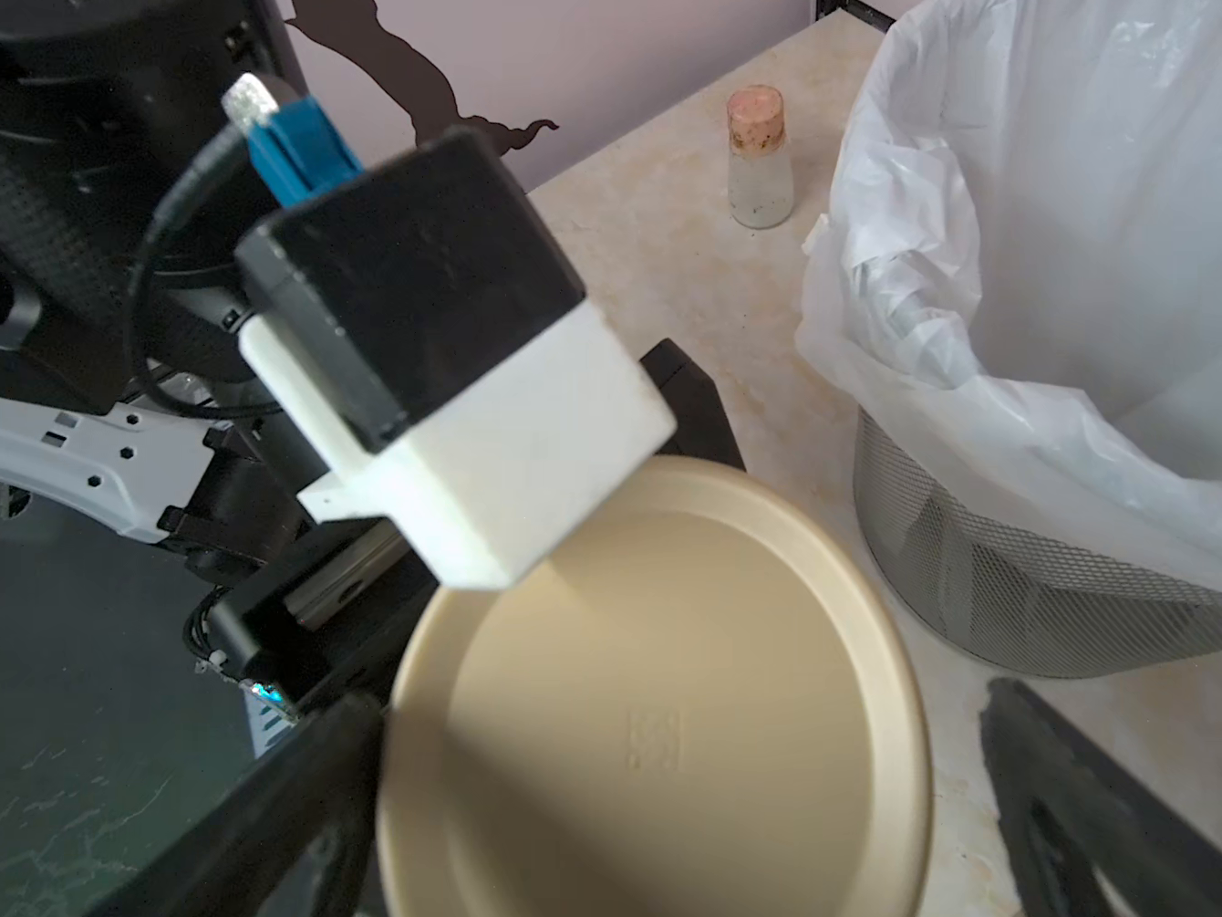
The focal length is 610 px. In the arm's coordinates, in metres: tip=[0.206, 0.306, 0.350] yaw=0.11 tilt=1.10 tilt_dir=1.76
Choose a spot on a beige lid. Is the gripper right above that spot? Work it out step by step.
Beige lid: pixel (653, 794)
Going straight down, the gripper lands at: (688, 723)
Gap right in the picture ≈ -0.005 m
Gap up in the picture ≈ -0.010 m
Picture right, in the arm's axes = (cos(yaw), sin(yaw)) = (cos(0.11), sin(0.11)) = (0.994, 0.110)
Picture up, in the arm's axes = (-sin(yaw), cos(yaw)) = (-0.110, 0.994)
Move = gap right * picture right + gap up * picture up = -0.005 * (0.994, 0.110) + (-0.010) * (-0.110, 0.994) = (-0.004, -0.010) m
New position = tip + move = (0.206, 0.306) + (-0.004, -0.010) = (0.202, 0.296) m
Length of the move = sqrt((-0.004)^2 + (-0.010)^2) = 0.011 m
Lined up (within 0.02 m)? 0.011 < 0.02, so yes
